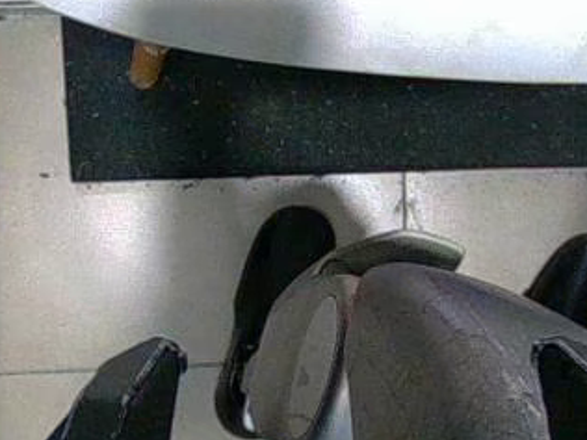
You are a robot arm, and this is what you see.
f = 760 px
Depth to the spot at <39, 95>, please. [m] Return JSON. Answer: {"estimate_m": 0.611}
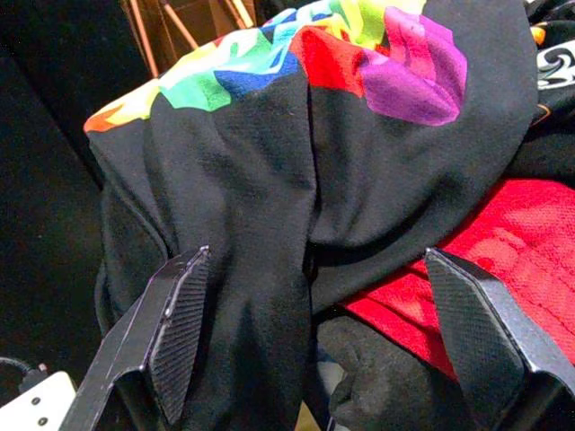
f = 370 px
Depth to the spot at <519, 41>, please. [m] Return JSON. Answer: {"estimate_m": 0.158}
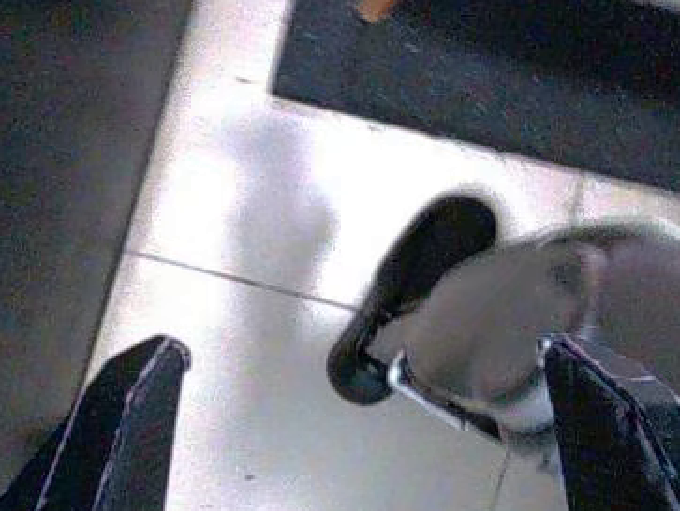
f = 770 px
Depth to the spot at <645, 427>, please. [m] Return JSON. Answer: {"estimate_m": 0.084}
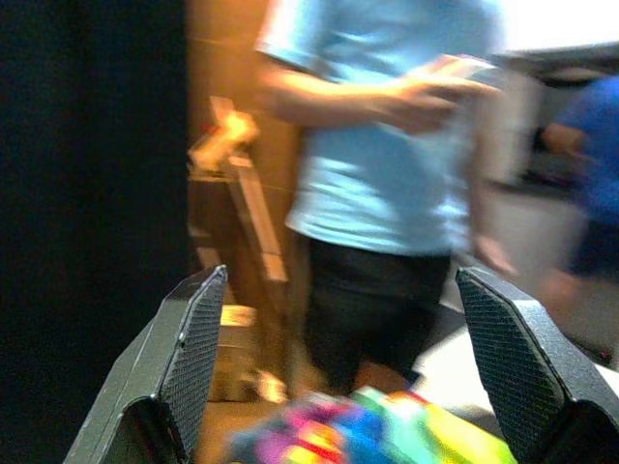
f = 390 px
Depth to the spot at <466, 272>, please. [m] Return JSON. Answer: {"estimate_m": 0.108}
